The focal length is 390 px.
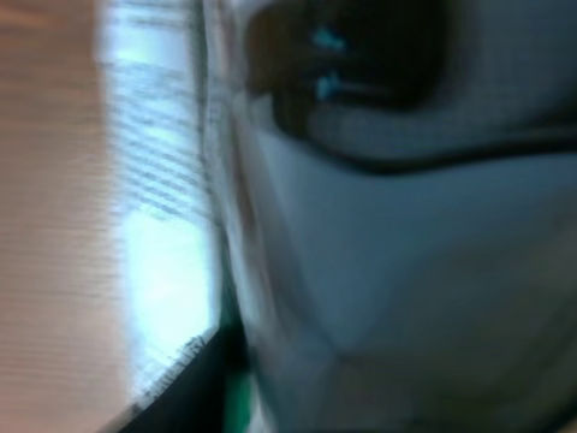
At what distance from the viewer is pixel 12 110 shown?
119mm

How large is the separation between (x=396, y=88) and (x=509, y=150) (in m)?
0.048

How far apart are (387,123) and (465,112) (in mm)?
26

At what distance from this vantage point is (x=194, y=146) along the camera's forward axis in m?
0.126

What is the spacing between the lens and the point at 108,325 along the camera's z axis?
0.495 feet

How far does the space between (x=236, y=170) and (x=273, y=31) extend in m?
0.044

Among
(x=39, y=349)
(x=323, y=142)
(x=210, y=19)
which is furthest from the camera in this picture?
(x=39, y=349)

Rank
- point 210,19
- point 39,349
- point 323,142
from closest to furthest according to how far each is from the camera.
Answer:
point 210,19
point 323,142
point 39,349

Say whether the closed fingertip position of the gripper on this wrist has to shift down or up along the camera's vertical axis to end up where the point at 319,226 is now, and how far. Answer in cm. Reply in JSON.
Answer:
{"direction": "up", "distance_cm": 3.1}

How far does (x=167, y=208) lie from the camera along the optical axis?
13.3 centimetres

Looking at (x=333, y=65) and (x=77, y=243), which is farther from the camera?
(x=77, y=243)

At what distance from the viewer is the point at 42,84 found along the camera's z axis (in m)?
0.116

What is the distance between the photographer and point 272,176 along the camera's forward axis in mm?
134

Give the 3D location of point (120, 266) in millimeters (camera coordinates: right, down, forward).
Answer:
(-60, 18, 141)

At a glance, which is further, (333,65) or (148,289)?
(148,289)

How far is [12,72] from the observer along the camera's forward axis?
0.115 meters

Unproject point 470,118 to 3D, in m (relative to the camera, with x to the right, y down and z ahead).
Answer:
(0.060, -0.032, 0.127)

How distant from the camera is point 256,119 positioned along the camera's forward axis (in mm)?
125

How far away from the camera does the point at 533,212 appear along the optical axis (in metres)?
0.146

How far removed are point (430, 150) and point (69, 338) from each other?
153 mm

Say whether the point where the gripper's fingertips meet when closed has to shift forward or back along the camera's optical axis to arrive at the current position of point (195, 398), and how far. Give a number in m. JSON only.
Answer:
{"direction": "back", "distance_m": 0.033}

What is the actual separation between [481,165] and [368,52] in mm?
57

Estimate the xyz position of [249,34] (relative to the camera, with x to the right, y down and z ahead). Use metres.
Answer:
(-0.011, -0.052, 0.112)

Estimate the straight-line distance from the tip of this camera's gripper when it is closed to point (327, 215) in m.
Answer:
0.059

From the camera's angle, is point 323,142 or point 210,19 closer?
point 210,19

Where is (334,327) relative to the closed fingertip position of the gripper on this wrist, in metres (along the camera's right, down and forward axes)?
(0.017, 0.009, 0.059)
